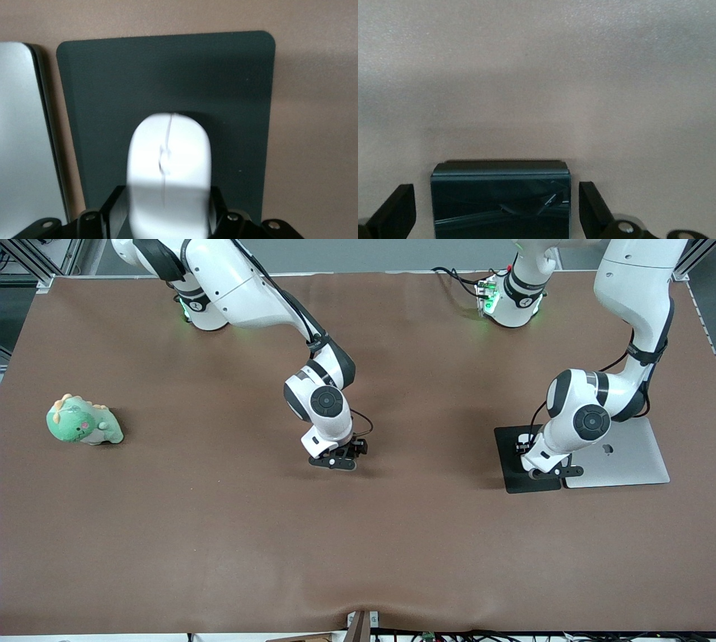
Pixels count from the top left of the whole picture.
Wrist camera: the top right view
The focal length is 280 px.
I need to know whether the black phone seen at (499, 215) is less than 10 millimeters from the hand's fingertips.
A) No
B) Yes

A)

